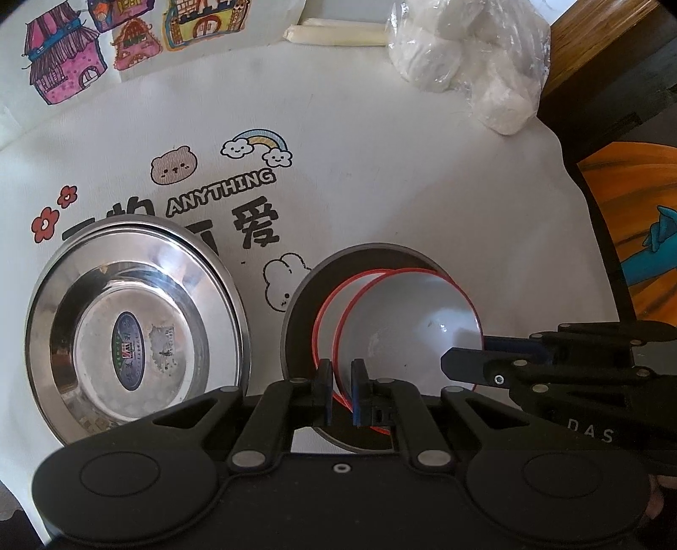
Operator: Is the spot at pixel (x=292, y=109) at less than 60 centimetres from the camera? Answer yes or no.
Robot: Yes
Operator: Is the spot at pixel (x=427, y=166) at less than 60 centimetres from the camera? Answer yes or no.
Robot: Yes
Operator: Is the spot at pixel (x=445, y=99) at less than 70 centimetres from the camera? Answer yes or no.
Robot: Yes
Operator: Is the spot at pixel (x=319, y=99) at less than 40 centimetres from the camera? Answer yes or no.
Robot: Yes
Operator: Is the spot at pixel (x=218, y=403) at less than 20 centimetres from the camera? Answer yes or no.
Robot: Yes
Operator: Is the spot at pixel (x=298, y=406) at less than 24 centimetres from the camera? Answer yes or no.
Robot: Yes
